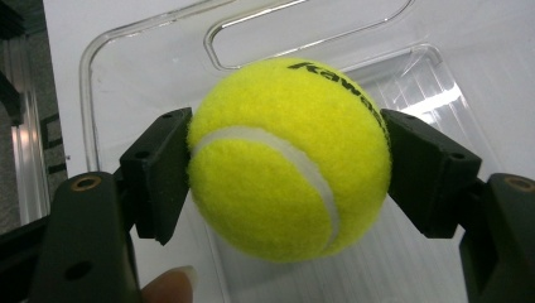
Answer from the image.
How wide do my fingers need to spread to hold the tennis ball at (288, 169) in inches?
Roughly 2.6 inches
How far away does the tennis ball at (288, 169) sit from the point where this was shot in inches?
Roughly 3.0 inches
